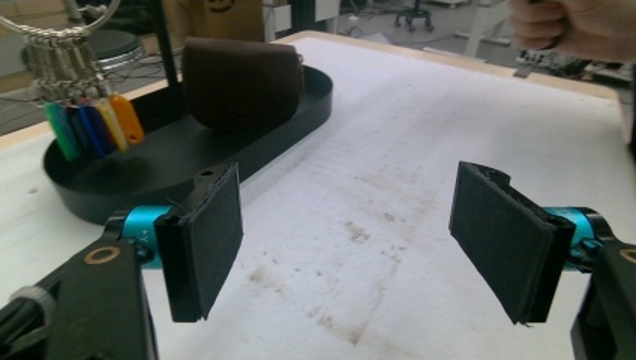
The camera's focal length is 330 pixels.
Prompt: How much is the width of the brown zip pouch @ (242, 74)? A rough figure will do. Don't use digits.
Response: Eleven centimetres.

